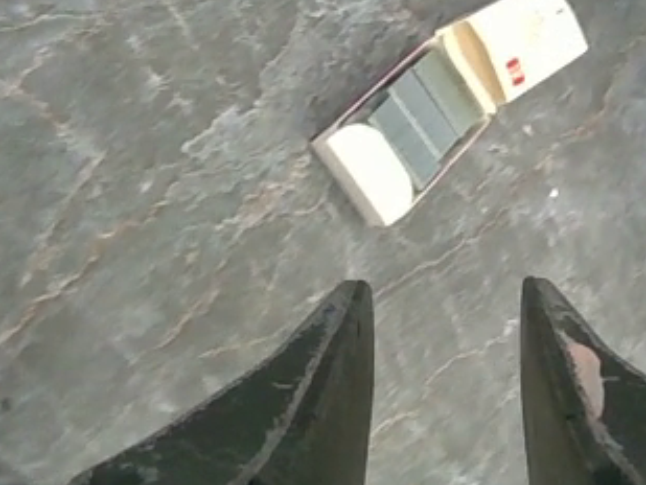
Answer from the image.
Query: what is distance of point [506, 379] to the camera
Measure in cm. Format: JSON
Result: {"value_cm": 28.2}
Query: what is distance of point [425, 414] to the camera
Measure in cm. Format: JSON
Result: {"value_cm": 26.1}
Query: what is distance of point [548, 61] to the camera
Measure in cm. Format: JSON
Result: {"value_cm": 29.7}
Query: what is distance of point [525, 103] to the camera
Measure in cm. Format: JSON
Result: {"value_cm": 31.2}
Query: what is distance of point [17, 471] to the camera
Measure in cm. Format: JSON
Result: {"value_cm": 19.9}
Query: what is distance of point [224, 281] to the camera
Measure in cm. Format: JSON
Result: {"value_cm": 23.2}
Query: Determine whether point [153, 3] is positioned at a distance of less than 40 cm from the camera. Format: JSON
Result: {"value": true}
